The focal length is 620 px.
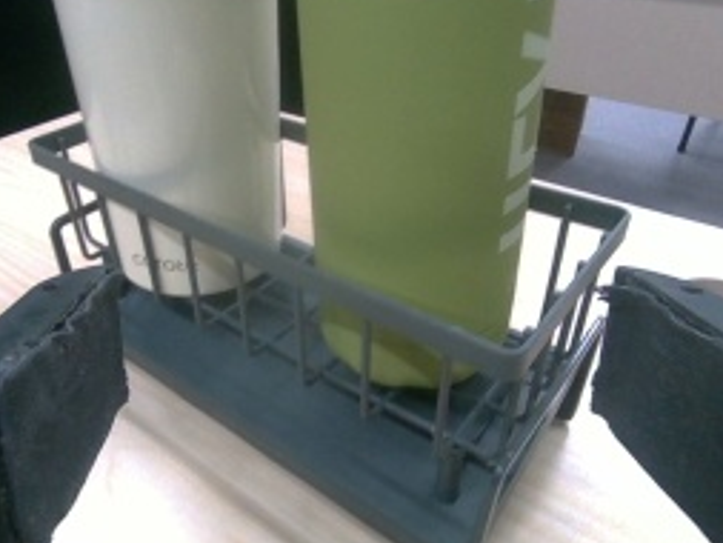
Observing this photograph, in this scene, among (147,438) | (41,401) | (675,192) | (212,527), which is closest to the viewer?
(41,401)

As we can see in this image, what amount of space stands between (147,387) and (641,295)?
0.793ft

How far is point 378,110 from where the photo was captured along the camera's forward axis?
0.16 m

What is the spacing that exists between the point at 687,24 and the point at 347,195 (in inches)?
59.50

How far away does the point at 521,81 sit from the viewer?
16.3 cm

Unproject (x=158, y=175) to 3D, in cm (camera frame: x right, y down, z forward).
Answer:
(-7.7, -3.6, 22.8)

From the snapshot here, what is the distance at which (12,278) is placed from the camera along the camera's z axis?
35.0 cm

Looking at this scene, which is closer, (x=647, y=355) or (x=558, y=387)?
(x=647, y=355)

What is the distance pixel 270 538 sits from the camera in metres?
0.22

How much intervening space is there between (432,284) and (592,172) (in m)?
1.91

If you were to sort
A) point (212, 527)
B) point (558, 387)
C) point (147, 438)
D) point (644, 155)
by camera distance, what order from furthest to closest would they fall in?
point (644, 155)
point (147, 438)
point (212, 527)
point (558, 387)

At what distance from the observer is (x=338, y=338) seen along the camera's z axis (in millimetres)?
215

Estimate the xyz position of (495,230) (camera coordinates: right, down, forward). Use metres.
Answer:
(0.038, -0.012, 0.184)

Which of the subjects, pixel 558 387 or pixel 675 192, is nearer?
pixel 558 387

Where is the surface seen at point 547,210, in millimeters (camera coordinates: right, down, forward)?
(65, -22, 228)

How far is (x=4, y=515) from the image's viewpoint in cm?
6.4

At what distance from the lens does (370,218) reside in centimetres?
17.9

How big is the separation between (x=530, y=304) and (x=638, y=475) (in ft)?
0.36

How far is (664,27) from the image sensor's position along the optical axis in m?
1.44

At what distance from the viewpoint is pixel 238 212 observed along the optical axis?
0.25 m

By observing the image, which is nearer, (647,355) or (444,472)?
(647,355)

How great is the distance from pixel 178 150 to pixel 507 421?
14.5 cm

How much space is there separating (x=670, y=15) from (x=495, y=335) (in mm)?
1484
